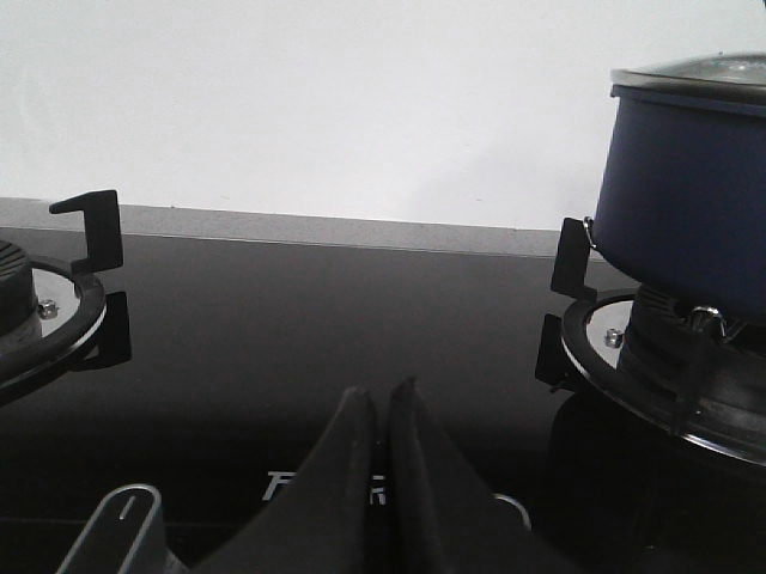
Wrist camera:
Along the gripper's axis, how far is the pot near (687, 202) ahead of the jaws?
14.0 cm

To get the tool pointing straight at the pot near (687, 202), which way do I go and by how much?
right: 12.8 cm; up: 0.9 cm

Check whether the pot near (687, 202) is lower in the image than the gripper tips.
no

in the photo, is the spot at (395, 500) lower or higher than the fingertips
lower

